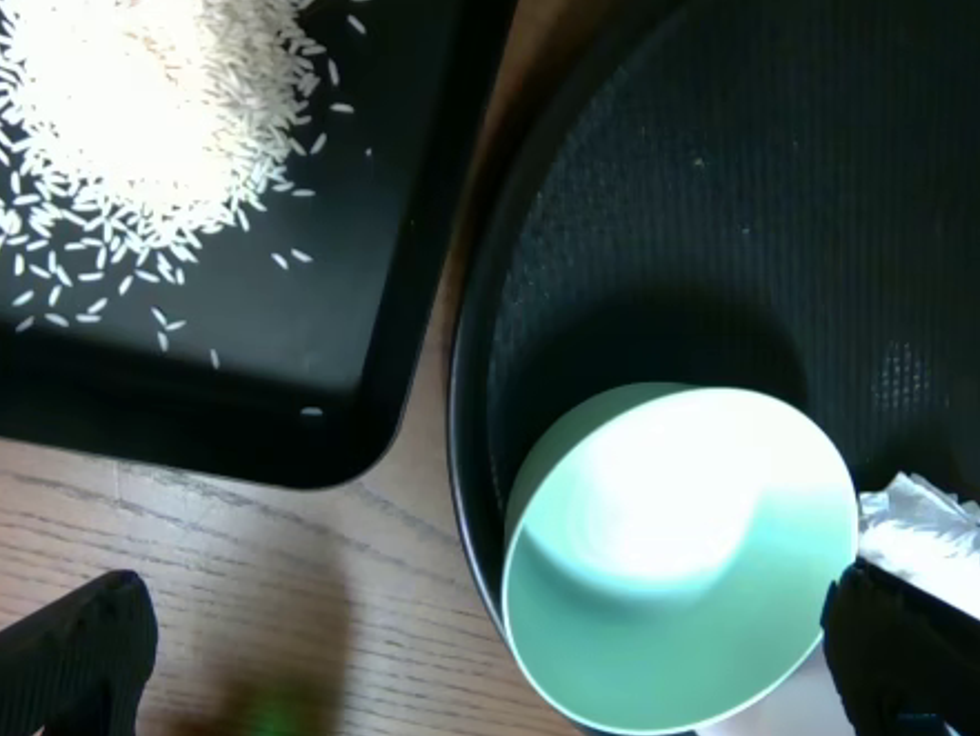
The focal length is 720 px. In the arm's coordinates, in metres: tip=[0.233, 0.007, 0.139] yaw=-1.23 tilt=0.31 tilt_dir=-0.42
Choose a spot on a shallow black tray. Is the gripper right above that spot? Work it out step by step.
Shallow black tray: at (281, 419)
Where the gripper would land: (399, 372)
Gap right in the image ≈ -0.036 m
Gap up in the image ≈ -0.022 m
Image right, in the arm's axes = (cos(yaw), sin(yaw)) = (cos(-1.23), sin(-1.23)) = (0.334, -0.942)
Image up, in the arm's axes = (-sin(yaw), cos(yaw)) = (0.942, 0.334)
Move = gap right × image right + gap up × image up = -0.036 × (0.334, -0.942) + (-0.022) × (0.942, 0.334) = (-0.033, 0.027) m
Target = tip + move = (0.233, 0.007) + (-0.033, 0.027) = (0.200, 0.034) m
Length of the move = √((-0.033)² + 0.027²) = 0.043 m
Lined up (within 0.02 m)? 0.043 ≥ 0.02, so no
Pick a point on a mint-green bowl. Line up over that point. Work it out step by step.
Mint-green bowl: at (681, 508)
Where the gripper would land: (399, 372)
Gap right in the image ≈ 0.107 m
Gap up in the image ≈ -0.064 m
Image right, in the arm's axes = (cos(yaw), sin(yaw)) = (cos(-1.23), sin(-1.23)) = (0.334, -0.942)
Image up, in the arm's axes = (-sin(yaw), cos(yaw)) = (0.942, 0.334)
Move = gap right × image right + gap up × image up = 0.107 × (0.334, -0.942) + (-0.064) × (0.942, 0.334) = (-0.025, -0.122) m
Target = tip + move = (0.233, 0.007) + (-0.025, -0.122) = (0.208, -0.115) m
Length of the move = √((-0.025)² + (-0.122)²) = 0.125 m
Lined up to begin with (within 0.02 m)? 0.125 ≥ 0.02, so no
